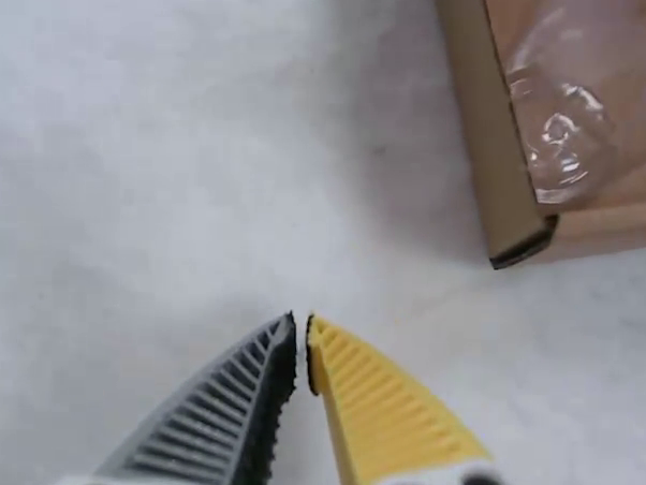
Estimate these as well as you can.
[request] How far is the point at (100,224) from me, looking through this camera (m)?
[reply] 0.158 m.
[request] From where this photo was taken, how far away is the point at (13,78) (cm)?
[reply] 16.8 cm.
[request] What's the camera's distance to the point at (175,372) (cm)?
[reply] 14.8 cm.
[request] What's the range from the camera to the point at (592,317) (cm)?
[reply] 14.5 cm.
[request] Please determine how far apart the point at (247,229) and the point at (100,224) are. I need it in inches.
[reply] 1.9 in.
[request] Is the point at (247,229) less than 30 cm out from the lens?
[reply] Yep.
